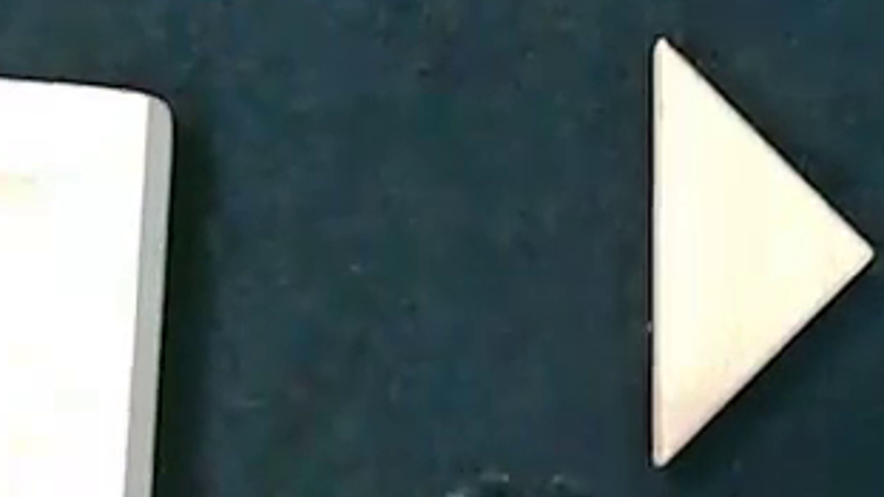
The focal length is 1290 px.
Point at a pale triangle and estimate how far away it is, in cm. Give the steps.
Location: (734, 257)
Opposite edges: (652, 252), (874, 252)
Apparent span = 874 − 652 = 222 px
Physical span ≈ 2.6 cm
Depth = focal length × physical span ÷ apparent span = 1290 × 2.6 ÷ 222 = 15.1 cm
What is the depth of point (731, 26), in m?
0.158
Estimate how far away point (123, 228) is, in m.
0.153
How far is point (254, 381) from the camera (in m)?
0.157
